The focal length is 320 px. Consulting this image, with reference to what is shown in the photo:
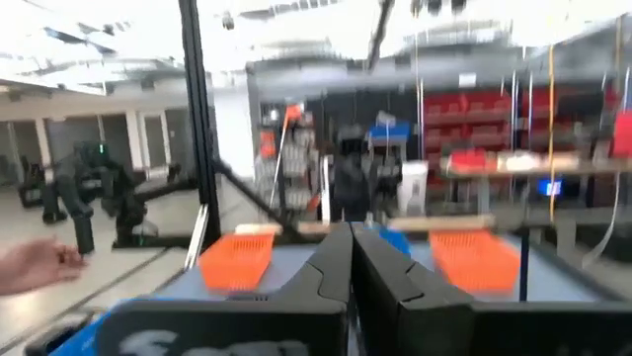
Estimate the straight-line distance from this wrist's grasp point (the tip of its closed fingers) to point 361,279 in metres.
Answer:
0.026

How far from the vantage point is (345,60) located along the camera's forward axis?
12.842ft

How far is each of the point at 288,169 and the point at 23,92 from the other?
372.8cm

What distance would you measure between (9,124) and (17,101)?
0.945 feet

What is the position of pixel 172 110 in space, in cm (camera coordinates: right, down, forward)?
(-175.9, -84.0, 388.1)

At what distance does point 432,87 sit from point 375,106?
0.666 m

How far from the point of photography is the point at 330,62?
3944 millimetres

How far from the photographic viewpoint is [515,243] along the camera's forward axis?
2.333 feet

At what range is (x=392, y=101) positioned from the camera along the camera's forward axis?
379.7 centimetres

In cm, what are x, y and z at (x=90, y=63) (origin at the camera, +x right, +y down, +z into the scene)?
(-273.9, -139.6, 383.1)

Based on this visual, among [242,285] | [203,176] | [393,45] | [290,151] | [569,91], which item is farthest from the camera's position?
[393,45]

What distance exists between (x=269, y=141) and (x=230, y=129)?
1744 mm

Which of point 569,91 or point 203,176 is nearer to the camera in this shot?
point 203,176

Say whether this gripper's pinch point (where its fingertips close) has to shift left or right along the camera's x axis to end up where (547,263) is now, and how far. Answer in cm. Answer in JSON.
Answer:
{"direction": "right", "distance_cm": 43.7}

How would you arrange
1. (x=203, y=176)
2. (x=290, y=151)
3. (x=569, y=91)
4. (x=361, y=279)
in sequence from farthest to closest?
(x=569, y=91)
(x=290, y=151)
(x=203, y=176)
(x=361, y=279)

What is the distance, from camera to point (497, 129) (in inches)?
139.49

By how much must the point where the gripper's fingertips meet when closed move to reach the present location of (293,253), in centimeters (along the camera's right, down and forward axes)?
(-6.3, 15.2, 62.8)

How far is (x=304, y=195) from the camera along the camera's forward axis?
248.3 cm

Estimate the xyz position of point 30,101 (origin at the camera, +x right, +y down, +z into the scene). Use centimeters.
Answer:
(-347.0, -94.3, 383.5)

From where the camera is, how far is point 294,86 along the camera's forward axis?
4.007 metres

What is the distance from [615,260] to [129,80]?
501.7cm

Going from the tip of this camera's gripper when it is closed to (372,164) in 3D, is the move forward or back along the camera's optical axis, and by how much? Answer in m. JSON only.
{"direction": "forward", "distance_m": 0.494}

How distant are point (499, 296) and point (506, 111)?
365.7 cm

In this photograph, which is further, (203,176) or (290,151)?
(290,151)

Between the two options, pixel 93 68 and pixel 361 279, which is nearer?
pixel 361 279

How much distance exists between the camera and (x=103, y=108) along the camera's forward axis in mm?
3872

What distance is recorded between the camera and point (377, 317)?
73mm
